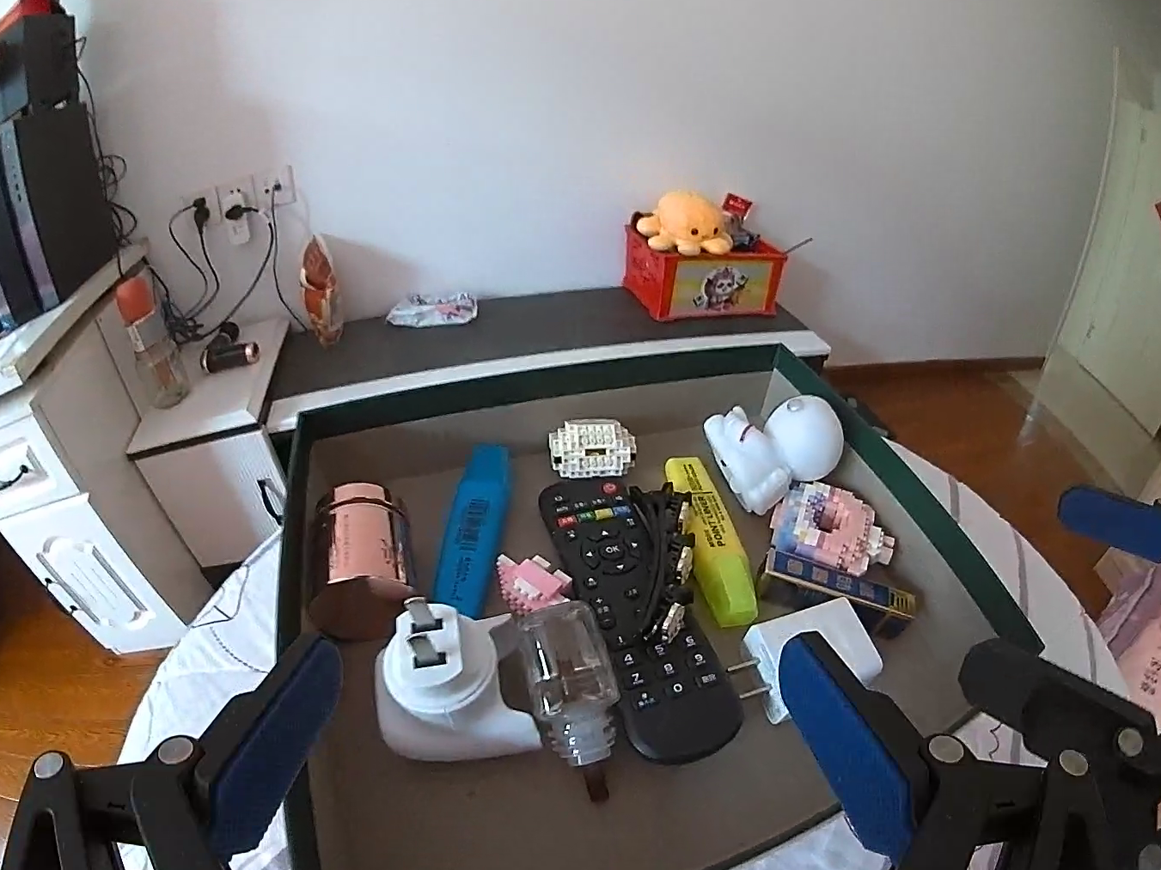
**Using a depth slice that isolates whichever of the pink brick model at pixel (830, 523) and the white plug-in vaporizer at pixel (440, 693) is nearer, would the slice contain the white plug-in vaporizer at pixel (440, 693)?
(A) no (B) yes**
B

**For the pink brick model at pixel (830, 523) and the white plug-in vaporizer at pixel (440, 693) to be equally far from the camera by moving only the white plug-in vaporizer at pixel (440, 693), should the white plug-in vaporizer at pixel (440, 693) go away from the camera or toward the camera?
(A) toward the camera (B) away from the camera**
B

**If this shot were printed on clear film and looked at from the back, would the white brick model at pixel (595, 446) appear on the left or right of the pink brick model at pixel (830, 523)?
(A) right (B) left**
A

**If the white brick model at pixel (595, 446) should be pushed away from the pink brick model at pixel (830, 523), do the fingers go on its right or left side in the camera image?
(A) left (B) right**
B

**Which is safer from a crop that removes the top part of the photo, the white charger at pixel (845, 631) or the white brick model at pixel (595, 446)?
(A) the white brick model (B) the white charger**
B

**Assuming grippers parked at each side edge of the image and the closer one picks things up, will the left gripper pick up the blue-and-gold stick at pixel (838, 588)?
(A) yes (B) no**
B

